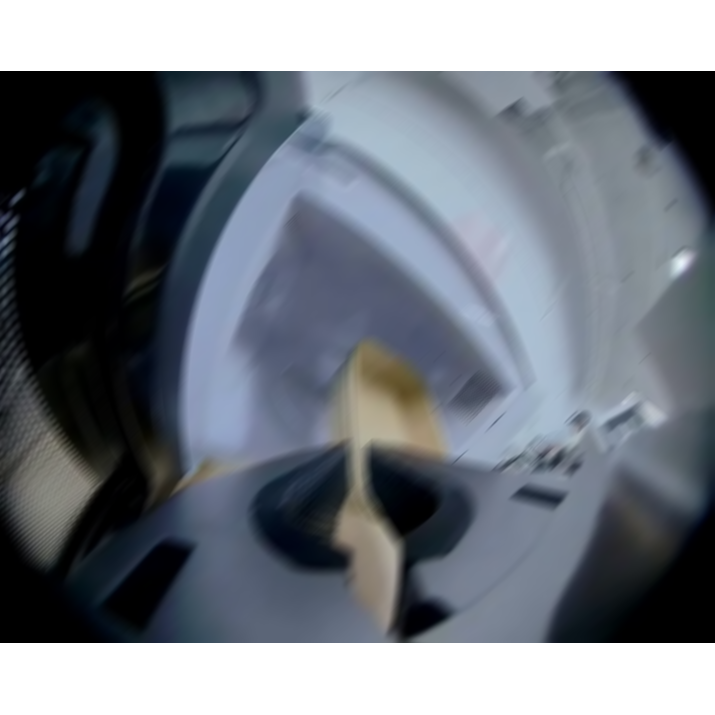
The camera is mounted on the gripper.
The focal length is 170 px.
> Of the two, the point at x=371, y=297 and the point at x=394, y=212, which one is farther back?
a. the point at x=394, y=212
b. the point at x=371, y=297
b.
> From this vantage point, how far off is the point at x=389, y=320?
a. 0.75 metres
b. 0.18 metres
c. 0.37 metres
c.
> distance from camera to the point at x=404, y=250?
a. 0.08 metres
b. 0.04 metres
a.
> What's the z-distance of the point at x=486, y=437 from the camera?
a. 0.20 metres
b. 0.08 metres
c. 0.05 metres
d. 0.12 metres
a.
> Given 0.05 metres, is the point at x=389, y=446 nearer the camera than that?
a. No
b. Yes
a.
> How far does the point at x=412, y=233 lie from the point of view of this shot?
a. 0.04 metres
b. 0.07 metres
b.
